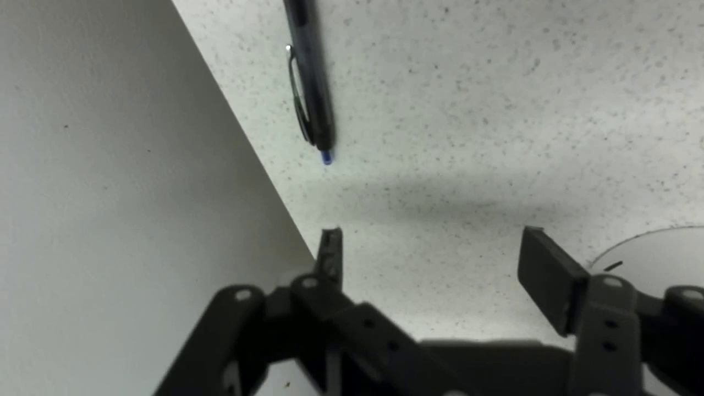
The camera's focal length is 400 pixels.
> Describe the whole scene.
A camera looks past a black two-fingered gripper at a pale surface with dark speckles. A dark pen with a blue tip at its lower end lies near the top, and part of a round whitish object shows at the lower right. A plain grey area fills the left side.
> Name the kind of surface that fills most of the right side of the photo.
A pale, speckled tabletop or countertop
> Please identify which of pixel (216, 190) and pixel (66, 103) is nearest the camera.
pixel (66, 103)
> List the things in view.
There is a dark pen with a clip, a partly visible round whitish object, and the black fingers of a gripper.
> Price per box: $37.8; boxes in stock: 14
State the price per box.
The price per box is $37.8.
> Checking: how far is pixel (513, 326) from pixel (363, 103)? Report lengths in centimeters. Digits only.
18.1
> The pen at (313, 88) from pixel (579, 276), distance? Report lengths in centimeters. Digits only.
12.5
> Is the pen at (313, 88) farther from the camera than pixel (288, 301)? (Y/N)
Y
